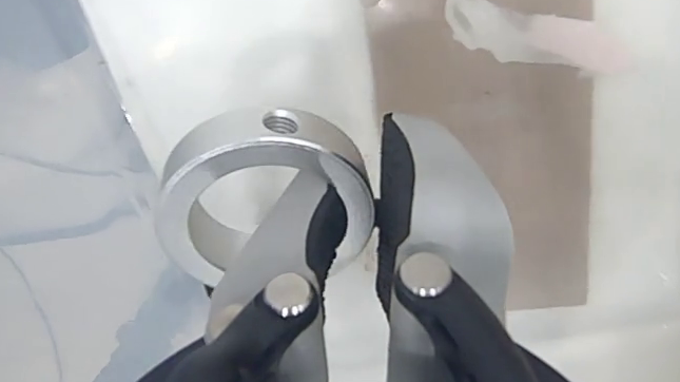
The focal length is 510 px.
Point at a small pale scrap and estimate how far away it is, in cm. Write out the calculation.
Pixel: (520, 40)
Opposite edges: (445, 17), (625, 61)
Size in the image = sqrt((625 - 445)^2 + (61 - 17)^2) = 185 px
Real size: about 5.0 cm
Depth = focal length * real size / size in the image = 510 * 5.0 / 185 = 13.8 cm
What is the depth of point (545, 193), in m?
0.15
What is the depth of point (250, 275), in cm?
9.2
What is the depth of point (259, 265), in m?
0.10
